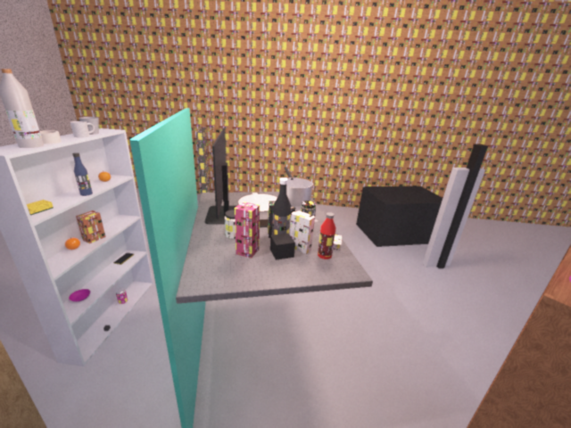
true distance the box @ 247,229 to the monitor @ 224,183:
0.40 metres
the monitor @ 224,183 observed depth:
1.37 metres
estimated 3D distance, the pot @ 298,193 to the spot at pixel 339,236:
0.44 metres
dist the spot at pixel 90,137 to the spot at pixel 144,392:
1.41 metres
